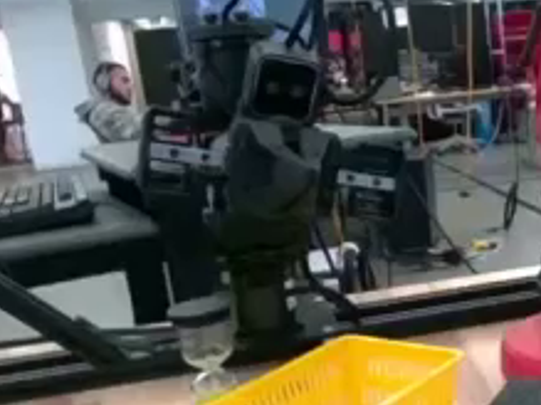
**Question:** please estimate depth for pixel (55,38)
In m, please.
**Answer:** 4.993 metres

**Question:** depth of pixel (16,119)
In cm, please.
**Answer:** 506.9 centimetres

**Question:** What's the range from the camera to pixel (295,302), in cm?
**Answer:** 81.7 centimetres

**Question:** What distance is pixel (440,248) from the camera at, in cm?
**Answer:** 387.0 centimetres

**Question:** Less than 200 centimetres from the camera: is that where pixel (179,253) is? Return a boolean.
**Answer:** True

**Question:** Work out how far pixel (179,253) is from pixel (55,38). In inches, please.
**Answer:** 157.7 inches

